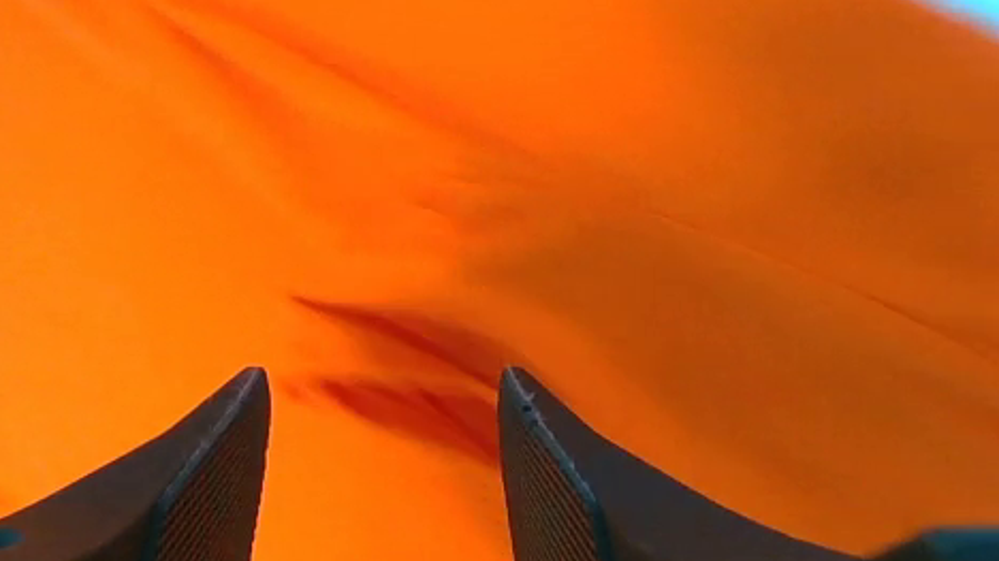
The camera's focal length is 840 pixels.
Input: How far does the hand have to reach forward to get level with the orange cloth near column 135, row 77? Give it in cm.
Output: 12.6 centimeters
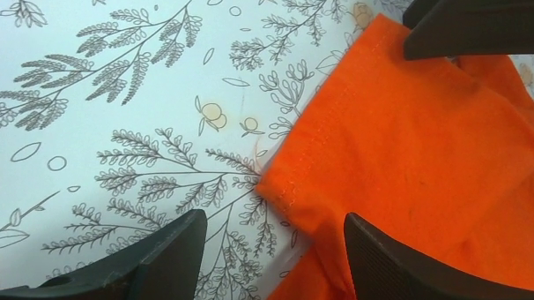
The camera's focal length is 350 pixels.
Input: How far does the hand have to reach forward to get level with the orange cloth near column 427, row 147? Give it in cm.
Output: 6.5 centimeters
